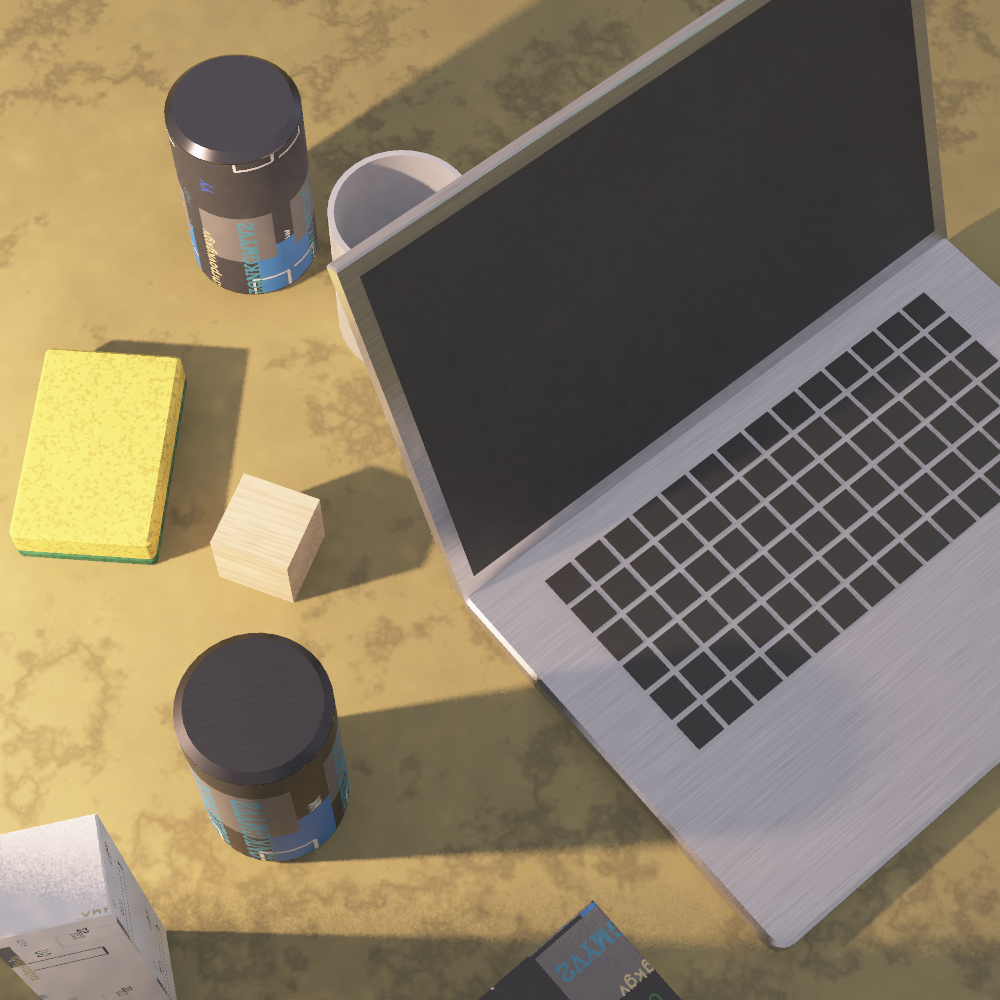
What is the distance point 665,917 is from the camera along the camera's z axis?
2.778ft

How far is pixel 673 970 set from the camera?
0.84 meters

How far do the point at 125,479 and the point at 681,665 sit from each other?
28.5 centimetres

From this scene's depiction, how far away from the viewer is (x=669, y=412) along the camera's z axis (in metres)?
0.93

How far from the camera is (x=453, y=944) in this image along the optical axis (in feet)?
2.75

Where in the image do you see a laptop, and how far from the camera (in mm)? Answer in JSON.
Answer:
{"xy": [721, 439], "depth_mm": 943}

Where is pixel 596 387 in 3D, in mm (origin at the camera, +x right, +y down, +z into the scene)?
(46, -54, 888)

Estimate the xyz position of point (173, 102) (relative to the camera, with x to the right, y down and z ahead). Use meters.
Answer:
(-0.157, -0.191, 0.894)

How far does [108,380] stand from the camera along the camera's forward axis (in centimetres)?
93.7

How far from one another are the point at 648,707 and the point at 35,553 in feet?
1.01

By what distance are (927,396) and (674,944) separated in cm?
31.2

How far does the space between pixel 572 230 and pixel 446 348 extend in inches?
3.09

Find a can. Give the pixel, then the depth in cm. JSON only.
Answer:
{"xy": [243, 172], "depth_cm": 89.0}

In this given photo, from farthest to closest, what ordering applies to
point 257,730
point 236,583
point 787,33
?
point 236,583 > point 787,33 > point 257,730

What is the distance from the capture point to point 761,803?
33.82 inches

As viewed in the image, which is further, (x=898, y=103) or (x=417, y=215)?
(x=898, y=103)

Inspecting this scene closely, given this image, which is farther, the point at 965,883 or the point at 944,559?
the point at 944,559

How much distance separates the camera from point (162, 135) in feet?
3.40

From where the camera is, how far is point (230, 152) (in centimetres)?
88.2
